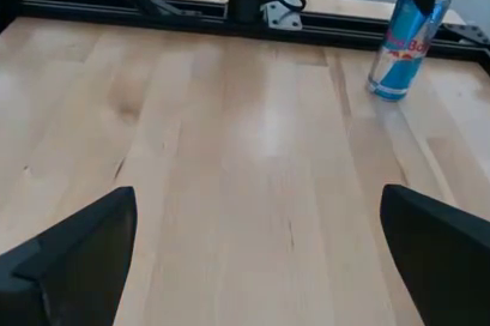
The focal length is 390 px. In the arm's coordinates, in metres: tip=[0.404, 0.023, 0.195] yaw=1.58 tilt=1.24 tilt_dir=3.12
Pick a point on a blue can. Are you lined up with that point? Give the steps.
Blue can: at (410, 46)
Spot straight below the gripper: below the picture
Offset right in the picture ≈ 0.218 m
Offset up in the picture ≈ 0.340 m
Picture right, in the arm's axes = (cos(yaw), sin(yaw)) = (cos(1.58), sin(1.58)) = (-0.009, 1.000)
Picture up, in the arm's axes = (-sin(yaw), cos(yaw)) = (-1.000, -0.009)
Move = offset right × picture right + offset up × picture up = 0.218 × (-0.009, 1.000) + 0.340 × (-1.000, -0.009) = (-0.342, 0.215) m
New position = tip + move = (0.404, 0.023) + (-0.342, 0.215) = (0.062, 0.238) m
Length of the move = √((-0.342)² + 0.215²) = 0.404 m
Lined up (within 0.02 m)? 0.404 ≥ 0.02, so no
